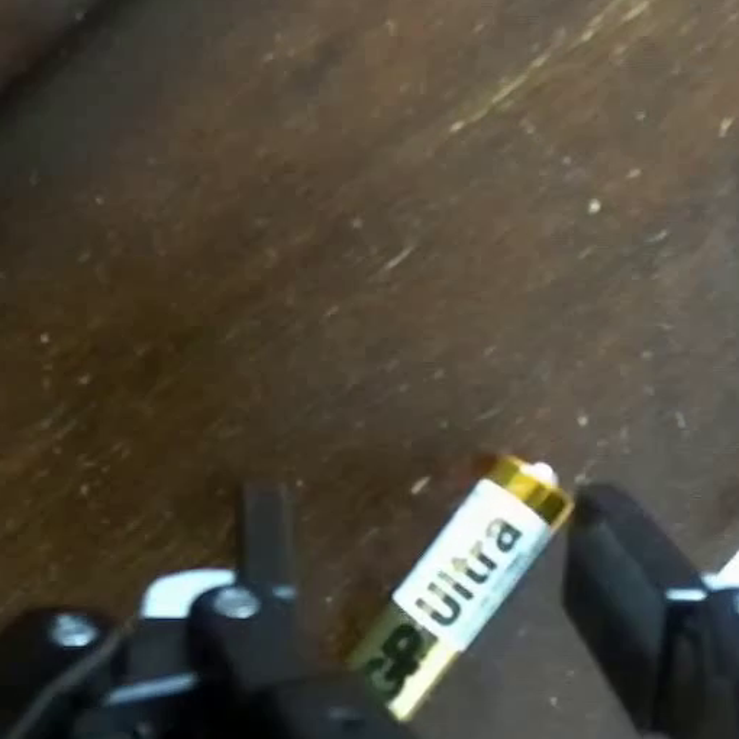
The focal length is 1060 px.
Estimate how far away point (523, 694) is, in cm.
18.9
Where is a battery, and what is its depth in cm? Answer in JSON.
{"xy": [506, 522], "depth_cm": 17.6}
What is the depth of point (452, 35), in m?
0.172
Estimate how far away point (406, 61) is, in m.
0.171
